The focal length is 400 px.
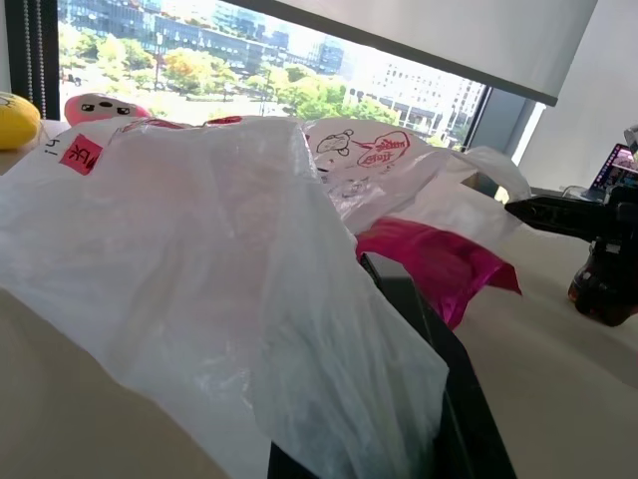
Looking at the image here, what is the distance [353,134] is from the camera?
0.834ft

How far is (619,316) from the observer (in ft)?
1.03

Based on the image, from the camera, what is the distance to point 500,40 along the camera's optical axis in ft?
3.41

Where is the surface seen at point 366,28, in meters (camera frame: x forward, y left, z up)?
(0.871, -0.099, 0.472)

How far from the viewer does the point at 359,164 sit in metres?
0.25

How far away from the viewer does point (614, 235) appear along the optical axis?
11.39 inches

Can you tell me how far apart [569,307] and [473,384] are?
32.7 cm

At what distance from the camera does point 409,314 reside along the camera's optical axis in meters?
0.07

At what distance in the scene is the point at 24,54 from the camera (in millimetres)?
540

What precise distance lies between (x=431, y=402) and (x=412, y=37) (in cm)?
102.1

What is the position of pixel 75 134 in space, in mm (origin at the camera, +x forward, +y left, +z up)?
(174, 110, 48)

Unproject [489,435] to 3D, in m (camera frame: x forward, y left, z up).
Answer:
(0.058, -0.025, -0.029)

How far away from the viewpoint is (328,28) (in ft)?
2.99

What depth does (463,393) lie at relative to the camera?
0.06 metres
